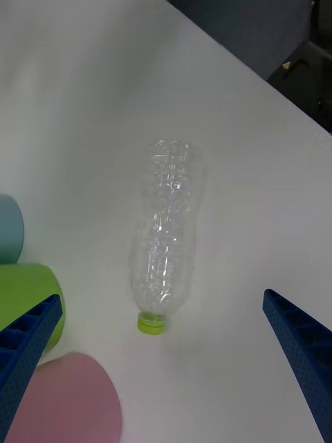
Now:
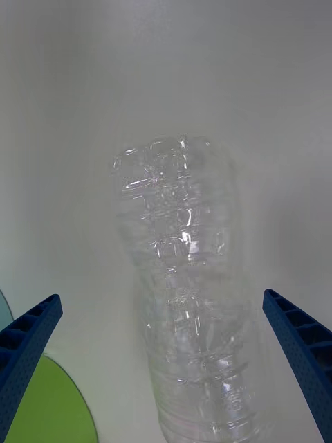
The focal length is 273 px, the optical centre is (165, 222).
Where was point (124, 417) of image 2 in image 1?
[89, 309]
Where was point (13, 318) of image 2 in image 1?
[24, 232]
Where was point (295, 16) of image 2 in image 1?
[250, 115]
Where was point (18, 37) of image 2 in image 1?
[107, 52]
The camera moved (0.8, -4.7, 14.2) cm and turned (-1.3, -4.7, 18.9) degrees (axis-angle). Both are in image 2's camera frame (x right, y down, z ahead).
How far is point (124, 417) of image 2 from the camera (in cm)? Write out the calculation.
Match in image 1: (89, 309)
Lens distortion: small
Corrected for the turn = (89, 309) rotated by (1.3, 4.7, -18.9) degrees = (143, 317)
Disparity in y = 317 - 417 = -100 px
Pixels from centre = 317 - 222 = 95 px
Depth = (focal length * move down - pixels from centre * move ahead) / disparity = (273 * (-4.7) - 95 * 14.2) / (-100) = (-1283.1 - 1349) / (-100) = -2632.1 / (-100) = 26.3 cm
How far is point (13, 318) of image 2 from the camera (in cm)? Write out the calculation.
Match in image 1: (24, 232)
Lens distortion: small
Corrected for the turn = (24, 232) rotated by (1.3, 4.7, -18.9) degrees = (60, 265)
Disparity in y = 265 - 318 = -53 px
Pixels from centre = 265 - 222 = 43 px
Depth = (focal length * move down - pixels from centre * move ahead) / disparity = (273 * (-4.7) - 43 * 14.2) / (-53) = (-1283.1 - 610.6) / (-53) = -1893.7 / (-53) = 35.7 cm
